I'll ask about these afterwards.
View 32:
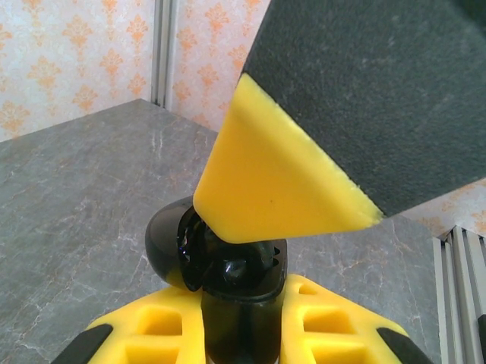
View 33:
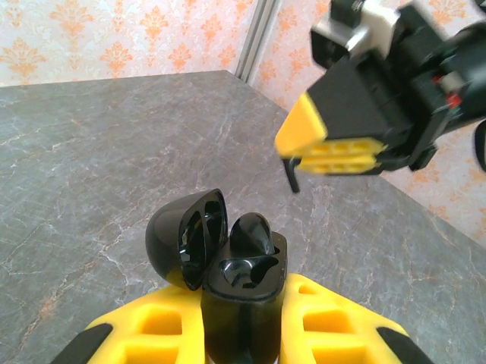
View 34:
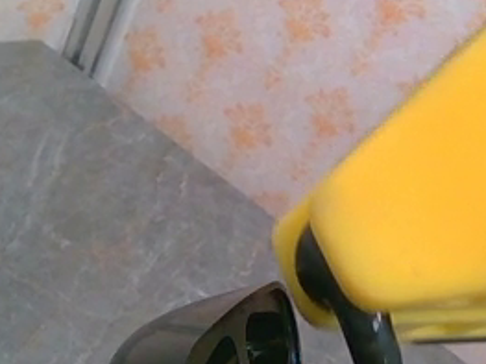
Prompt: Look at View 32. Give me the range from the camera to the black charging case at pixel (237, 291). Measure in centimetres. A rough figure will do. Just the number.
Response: 7

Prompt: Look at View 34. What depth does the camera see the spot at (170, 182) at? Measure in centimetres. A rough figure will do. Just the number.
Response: 66

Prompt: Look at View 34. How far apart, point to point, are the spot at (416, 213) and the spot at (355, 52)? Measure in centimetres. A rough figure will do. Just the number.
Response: 62

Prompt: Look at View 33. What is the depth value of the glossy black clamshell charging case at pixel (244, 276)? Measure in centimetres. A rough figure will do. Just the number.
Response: 8

